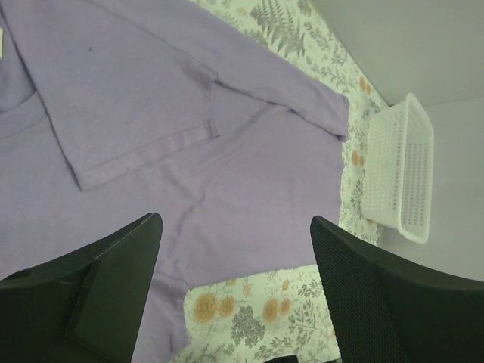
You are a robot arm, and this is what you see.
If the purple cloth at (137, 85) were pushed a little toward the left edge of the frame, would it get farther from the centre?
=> Yes.
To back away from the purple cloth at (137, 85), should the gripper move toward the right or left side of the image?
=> Right.
